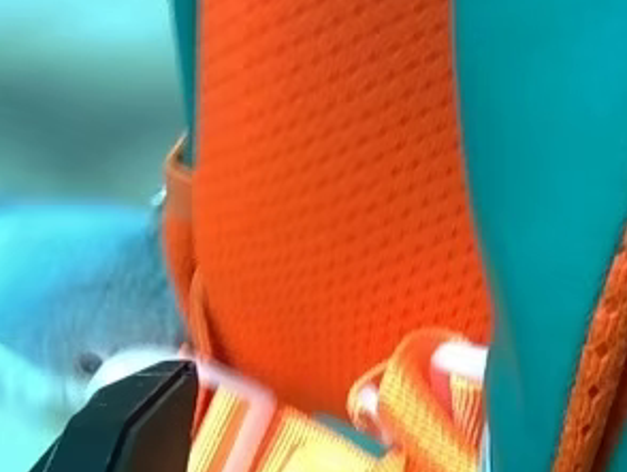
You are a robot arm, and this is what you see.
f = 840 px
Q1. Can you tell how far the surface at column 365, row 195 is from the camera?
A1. 6.2 inches

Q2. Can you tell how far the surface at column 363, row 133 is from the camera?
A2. 5.9 inches

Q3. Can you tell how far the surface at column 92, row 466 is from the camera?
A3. 3.7 inches

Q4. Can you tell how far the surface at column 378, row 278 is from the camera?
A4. 6.4 inches

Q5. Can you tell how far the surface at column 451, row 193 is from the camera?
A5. 5.8 inches

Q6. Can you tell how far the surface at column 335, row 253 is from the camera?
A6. 6.5 inches

